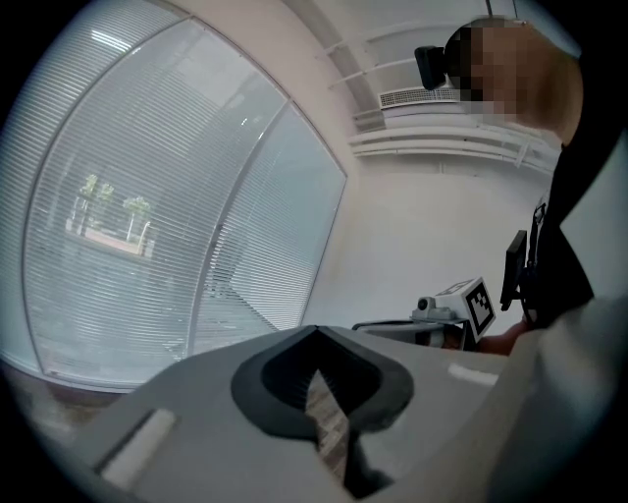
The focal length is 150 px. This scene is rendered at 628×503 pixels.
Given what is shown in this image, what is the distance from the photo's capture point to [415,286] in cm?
118.5

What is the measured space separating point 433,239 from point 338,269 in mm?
1016

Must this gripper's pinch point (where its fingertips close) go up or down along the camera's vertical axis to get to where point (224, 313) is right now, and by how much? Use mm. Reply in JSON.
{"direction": "down", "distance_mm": 353}

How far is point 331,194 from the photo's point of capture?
58.01 inches

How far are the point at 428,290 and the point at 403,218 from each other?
761 millimetres

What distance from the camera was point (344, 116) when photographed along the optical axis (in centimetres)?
141.6

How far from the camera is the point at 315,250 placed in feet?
4.727

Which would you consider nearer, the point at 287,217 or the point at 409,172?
the point at 287,217

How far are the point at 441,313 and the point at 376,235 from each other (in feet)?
4.786

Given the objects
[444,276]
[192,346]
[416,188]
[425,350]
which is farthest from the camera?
[416,188]

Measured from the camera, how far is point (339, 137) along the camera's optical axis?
139.4 cm

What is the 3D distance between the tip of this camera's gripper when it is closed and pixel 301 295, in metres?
1.355

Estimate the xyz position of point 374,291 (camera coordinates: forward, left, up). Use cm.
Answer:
(133.6, -56.1, -38.0)

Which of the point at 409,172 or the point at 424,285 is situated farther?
the point at 409,172

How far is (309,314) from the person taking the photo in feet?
4.902

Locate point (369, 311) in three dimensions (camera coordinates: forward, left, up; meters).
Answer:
(1.290, -0.505, -0.567)

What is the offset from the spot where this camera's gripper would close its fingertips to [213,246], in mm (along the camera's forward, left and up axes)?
(630, 584, 85)

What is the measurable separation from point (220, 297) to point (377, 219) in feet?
5.244

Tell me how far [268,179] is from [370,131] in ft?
5.415

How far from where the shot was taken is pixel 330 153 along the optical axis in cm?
134.6

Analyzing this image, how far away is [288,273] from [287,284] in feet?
0.313

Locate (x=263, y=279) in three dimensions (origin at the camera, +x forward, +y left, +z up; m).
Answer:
(1.046, 0.383, -0.205)

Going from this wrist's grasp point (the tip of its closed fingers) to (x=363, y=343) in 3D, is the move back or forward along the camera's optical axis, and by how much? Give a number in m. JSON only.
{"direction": "back", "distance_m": 0.036}

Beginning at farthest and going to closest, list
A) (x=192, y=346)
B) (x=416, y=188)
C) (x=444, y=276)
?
(x=416, y=188) > (x=444, y=276) > (x=192, y=346)

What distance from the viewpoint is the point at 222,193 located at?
0.724 m

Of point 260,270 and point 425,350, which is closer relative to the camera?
point 425,350

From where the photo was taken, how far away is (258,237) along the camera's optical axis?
0.962 meters
